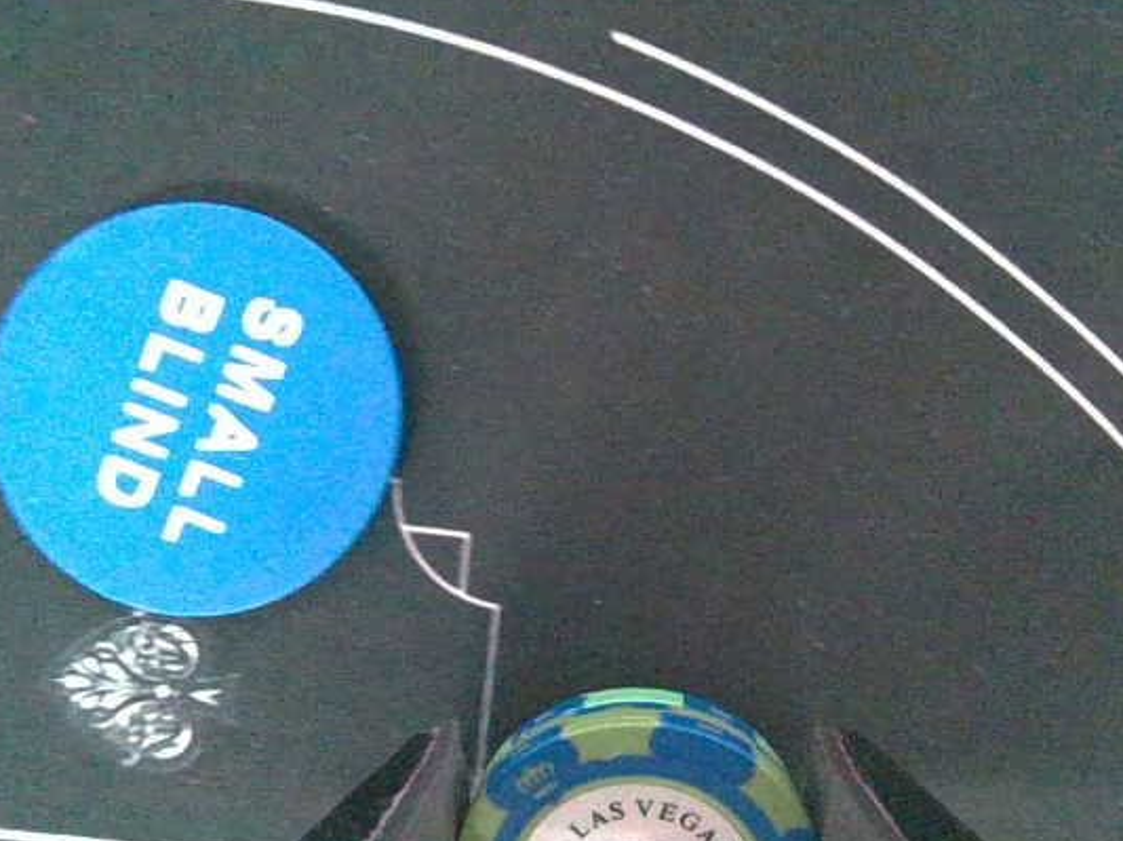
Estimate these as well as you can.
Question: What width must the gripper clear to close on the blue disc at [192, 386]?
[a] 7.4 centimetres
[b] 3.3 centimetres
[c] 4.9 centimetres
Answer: c

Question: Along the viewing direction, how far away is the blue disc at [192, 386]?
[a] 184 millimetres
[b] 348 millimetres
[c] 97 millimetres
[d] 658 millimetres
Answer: c

